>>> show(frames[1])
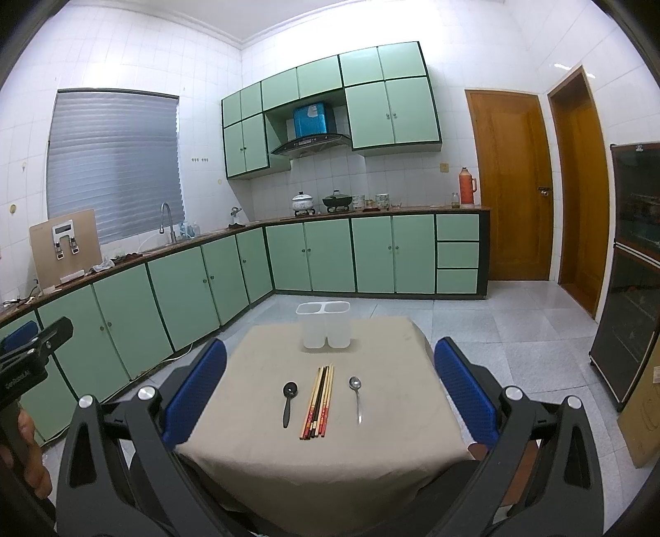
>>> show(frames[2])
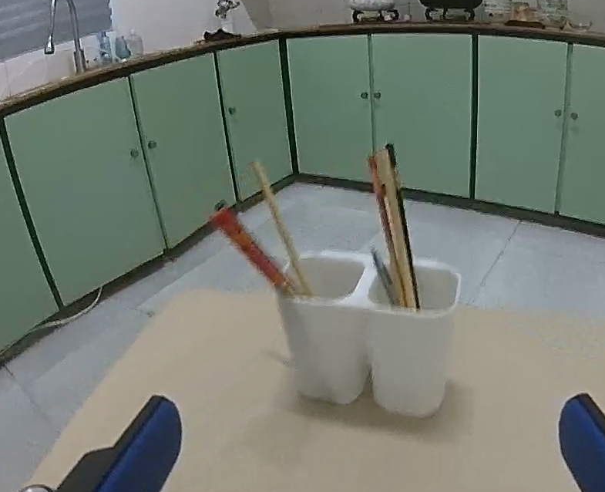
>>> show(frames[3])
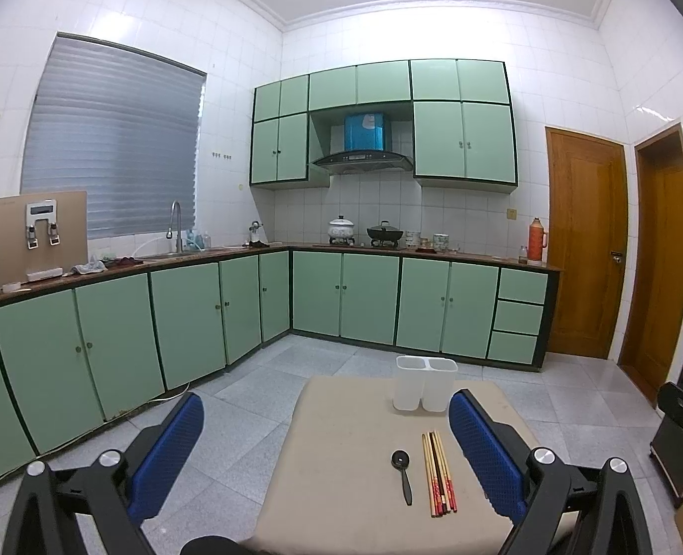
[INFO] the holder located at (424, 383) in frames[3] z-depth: 0.69 meters
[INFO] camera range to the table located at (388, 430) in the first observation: 0.42 meters
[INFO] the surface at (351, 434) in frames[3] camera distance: 0.60 meters
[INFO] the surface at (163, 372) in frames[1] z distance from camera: 1.37 meters
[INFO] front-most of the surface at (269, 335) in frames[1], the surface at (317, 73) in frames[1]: the surface at (269, 335) in frames[1]
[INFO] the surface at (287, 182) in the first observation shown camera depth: 2.88 meters
